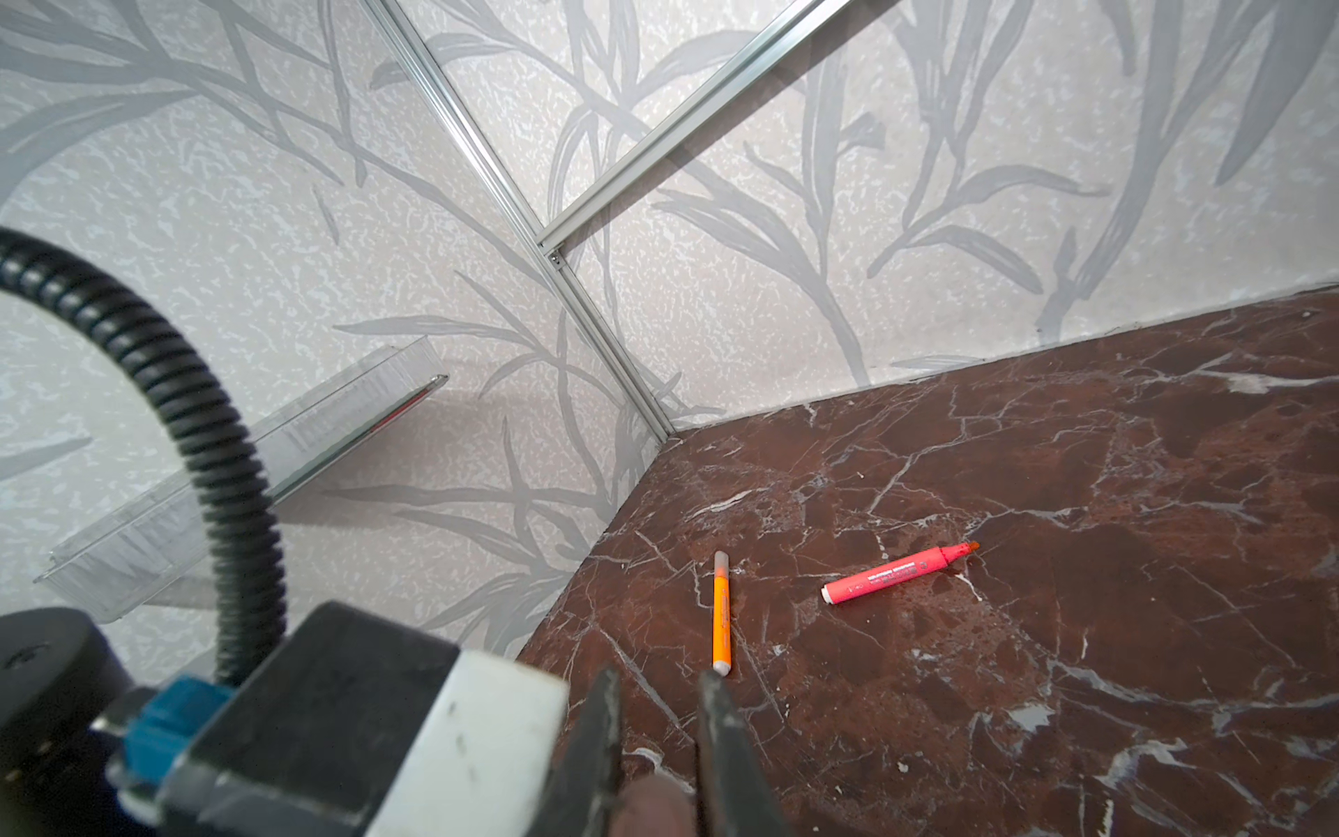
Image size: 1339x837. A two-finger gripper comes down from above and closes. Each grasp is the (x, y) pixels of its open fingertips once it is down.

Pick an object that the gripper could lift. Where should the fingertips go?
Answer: [[884, 556], [914, 601]]

